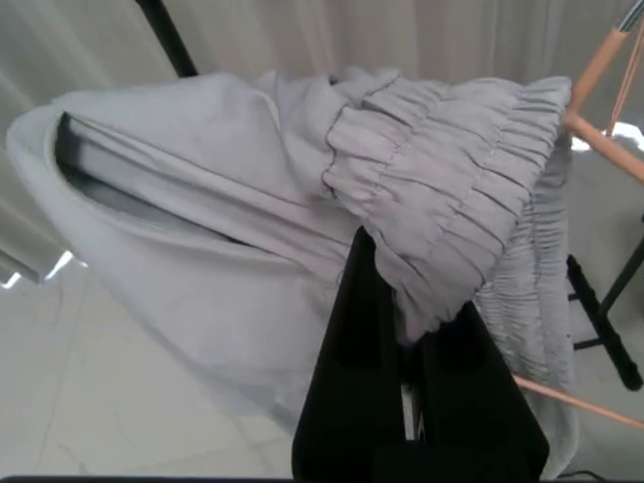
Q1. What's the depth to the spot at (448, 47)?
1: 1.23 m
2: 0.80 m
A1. 1: 1.23 m

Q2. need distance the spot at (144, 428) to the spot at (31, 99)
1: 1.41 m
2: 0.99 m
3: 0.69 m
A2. 2: 0.99 m

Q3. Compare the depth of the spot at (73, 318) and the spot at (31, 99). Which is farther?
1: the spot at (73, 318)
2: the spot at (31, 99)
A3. 1: the spot at (73, 318)

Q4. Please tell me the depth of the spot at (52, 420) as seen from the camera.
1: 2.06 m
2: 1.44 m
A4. 2: 1.44 m

